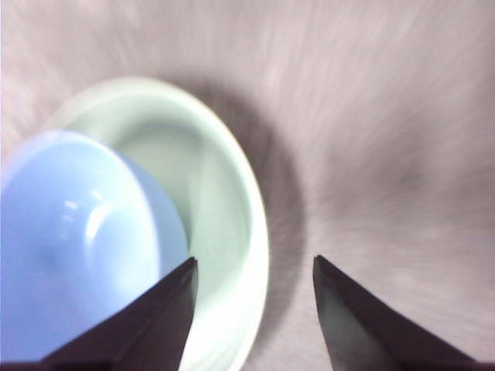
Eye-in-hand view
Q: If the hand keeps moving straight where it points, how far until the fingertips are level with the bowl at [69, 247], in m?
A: 0.099m.
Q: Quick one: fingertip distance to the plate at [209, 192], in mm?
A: 92mm.
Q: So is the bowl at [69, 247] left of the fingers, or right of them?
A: Left.
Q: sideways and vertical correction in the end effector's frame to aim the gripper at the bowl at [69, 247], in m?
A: Left by 0.123m; down by 0.052m.
